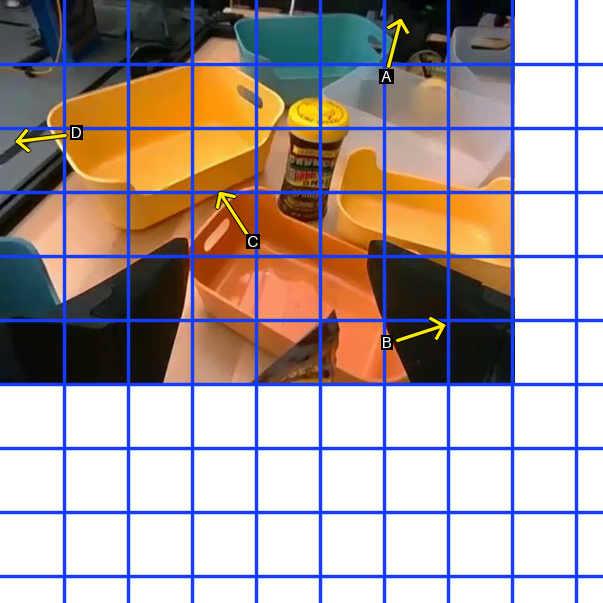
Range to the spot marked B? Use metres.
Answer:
0.074 m
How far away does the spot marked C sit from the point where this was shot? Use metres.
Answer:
0.362 m
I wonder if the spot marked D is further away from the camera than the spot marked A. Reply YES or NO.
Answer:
YES
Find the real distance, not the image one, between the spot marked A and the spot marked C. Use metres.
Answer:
0.456 m
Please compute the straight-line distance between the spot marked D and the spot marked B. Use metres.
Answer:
2.172 m
